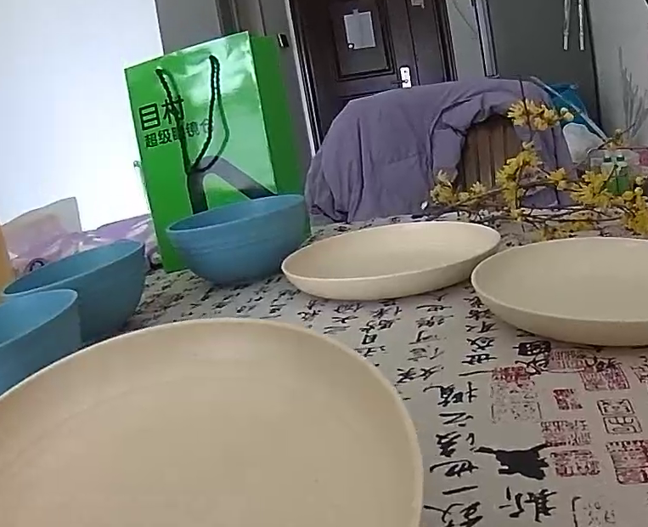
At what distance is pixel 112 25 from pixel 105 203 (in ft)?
2.922

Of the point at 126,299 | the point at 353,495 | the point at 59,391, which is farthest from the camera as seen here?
the point at 126,299

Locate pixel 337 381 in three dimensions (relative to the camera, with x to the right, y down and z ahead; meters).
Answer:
(0.004, 0.038, 0.201)

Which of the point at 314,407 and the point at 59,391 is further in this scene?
the point at 59,391

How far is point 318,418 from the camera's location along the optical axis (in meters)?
0.201

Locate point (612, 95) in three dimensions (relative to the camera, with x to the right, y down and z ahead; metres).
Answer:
(1.187, -0.779, 2.450)

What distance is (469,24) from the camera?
4.385 meters

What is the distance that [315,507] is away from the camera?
172 millimetres

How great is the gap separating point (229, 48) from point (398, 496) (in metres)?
0.616

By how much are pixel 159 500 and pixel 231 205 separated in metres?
0.525

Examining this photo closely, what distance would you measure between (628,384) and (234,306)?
13.85 inches

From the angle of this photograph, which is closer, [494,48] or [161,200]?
[161,200]

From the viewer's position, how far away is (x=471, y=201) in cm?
65.7

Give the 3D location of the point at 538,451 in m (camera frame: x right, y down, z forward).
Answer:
(0.094, 0.080, 0.256)

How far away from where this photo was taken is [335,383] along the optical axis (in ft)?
0.659

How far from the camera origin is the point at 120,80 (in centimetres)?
284.2

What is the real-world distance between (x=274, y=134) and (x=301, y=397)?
1.786 feet

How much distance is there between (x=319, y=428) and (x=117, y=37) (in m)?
3.002

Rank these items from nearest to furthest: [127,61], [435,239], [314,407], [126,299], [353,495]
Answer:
[353,495] < [314,407] < [126,299] < [435,239] < [127,61]

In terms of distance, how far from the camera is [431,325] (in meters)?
0.423

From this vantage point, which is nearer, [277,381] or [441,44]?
[277,381]

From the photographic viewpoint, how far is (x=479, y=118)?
4.051 feet

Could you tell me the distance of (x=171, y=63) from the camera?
69.2 centimetres
